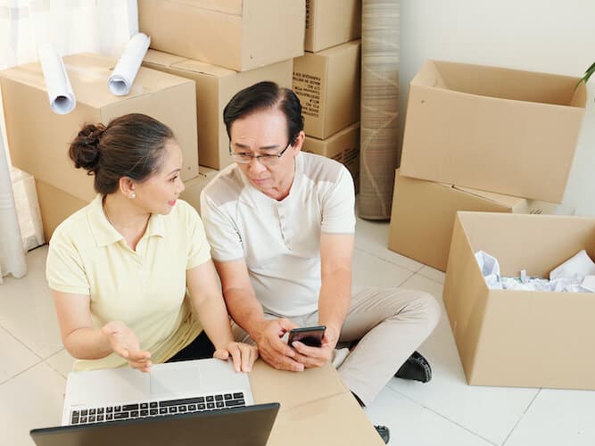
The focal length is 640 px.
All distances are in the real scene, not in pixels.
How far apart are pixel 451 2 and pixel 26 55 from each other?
5.60ft

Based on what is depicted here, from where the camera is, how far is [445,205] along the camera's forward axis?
247 cm

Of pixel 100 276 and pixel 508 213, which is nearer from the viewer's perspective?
pixel 100 276

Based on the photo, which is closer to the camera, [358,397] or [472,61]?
[358,397]

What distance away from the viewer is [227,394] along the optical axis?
1166 mm

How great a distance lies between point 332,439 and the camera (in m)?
1.06

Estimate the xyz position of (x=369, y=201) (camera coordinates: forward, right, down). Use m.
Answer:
(2.92, 0.33, -0.10)

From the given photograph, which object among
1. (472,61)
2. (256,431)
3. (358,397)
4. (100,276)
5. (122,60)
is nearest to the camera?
(256,431)

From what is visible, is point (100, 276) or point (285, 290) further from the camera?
point (285, 290)

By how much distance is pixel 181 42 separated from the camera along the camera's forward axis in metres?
2.43

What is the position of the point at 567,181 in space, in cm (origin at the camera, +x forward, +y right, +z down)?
(244, 103, -16)

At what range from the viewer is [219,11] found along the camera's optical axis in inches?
89.3

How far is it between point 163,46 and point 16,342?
4.00ft

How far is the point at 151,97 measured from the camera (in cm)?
210

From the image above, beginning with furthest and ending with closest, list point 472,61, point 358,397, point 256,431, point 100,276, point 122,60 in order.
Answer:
point 472,61 → point 122,60 → point 358,397 → point 100,276 → point 256,431

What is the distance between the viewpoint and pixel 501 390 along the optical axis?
1994 mm

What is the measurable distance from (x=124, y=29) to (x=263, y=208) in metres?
1.26

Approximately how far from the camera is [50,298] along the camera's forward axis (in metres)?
2.32

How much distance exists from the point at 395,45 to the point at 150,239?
177cm

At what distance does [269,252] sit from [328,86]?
128 centimetres

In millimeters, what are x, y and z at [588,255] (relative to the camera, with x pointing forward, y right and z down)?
(2271, 1026, 115)

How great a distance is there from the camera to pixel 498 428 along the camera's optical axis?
185 centimetres

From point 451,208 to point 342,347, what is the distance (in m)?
0.81
